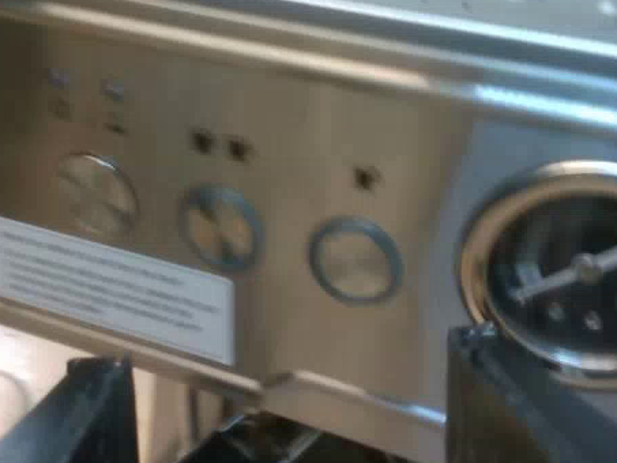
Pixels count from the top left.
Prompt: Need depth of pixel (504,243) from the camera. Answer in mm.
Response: Close to 162 millimetres.

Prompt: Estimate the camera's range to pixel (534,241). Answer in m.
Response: Pixel (534,241) sits about 0.162 metres away.

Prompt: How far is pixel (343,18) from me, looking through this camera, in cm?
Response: Estimated at 15.0 centimetres.

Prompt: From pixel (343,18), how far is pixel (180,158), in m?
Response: Approximately 0.046 metres.

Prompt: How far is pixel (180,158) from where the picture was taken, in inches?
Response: It's about 6.8 inches away.

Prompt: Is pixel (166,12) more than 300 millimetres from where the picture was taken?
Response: no

